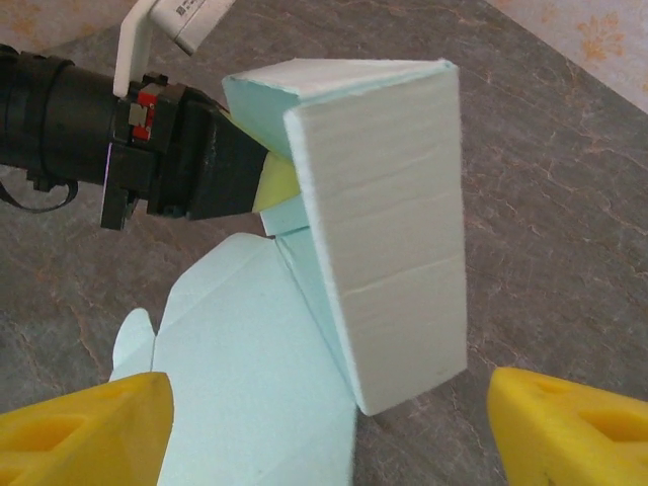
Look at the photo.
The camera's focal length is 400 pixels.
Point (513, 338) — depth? Approx. 31.0 cm.
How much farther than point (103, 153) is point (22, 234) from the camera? Approx. 19.7 cm.
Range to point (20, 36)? Approx. 53.3 cm.
